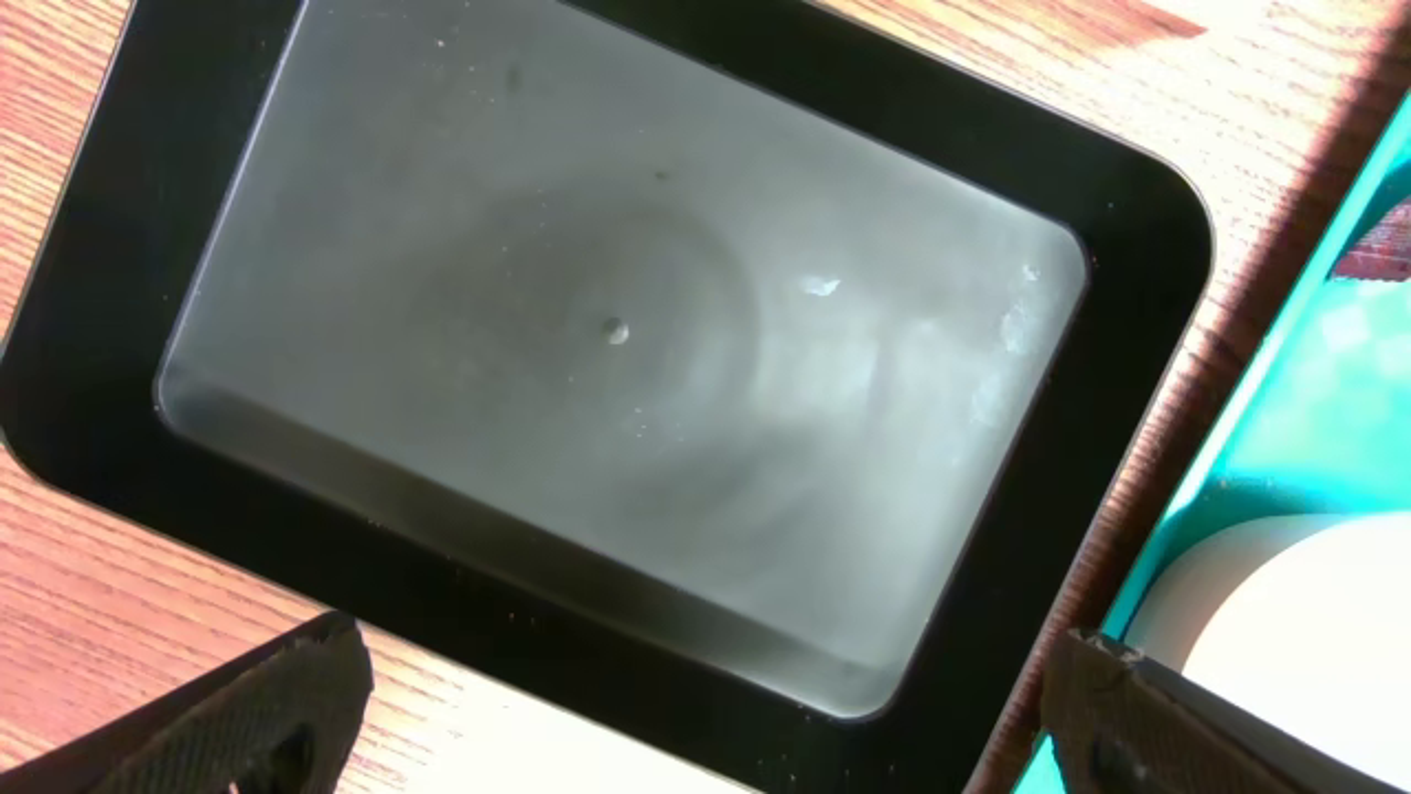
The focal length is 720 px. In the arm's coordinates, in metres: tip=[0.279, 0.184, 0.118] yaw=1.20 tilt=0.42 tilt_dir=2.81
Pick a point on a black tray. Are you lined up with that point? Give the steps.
Black tray: at (91, 437)
Spot straight below the gripper: (710, 491)
Offset right in the image ≈ -0.175 m
Offset up in the image ≈ 0.017 m
Image right, in the arm's axes = (cos(yaw), sin(yaw)) = (cos(1.20), sin(1.20)) = (0.362, 0.932)
Image up, in the arm's axes = (-sin(yaw), cos(yaw)) = (-0.932, 0.362)
Move = offset right · image right + offset up · image up = -0.175 · (0.362, 0.932) + 0.017 · (-0.932, 0.362) = (-0.079, -0.157) m
Goal = tip + move = (0.279, 0.184) + (-0.079, -0.157) = (0.200, 0.027) m
Length of the move = √((-0.079)² + (-0.157)²) = 0.176 m
Lined up (within 0.02 m)? 0.176 ≥ 0.02, so no
